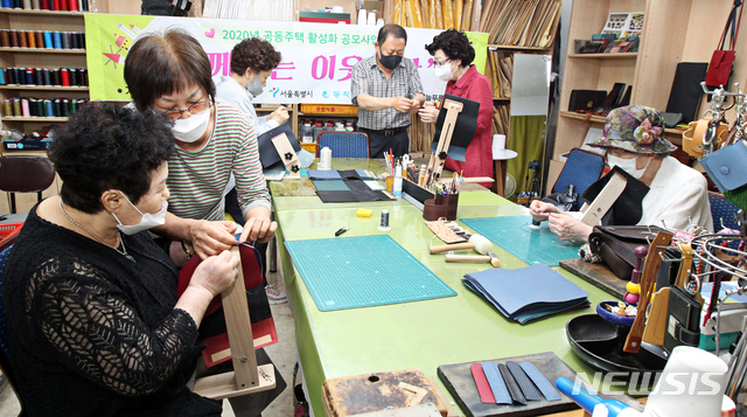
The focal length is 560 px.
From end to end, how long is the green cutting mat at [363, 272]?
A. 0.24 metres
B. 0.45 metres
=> B
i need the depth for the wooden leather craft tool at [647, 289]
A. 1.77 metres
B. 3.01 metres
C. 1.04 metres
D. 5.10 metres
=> C
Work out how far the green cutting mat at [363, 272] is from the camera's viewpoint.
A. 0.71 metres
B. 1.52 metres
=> B
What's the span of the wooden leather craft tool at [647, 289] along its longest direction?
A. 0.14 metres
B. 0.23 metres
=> B
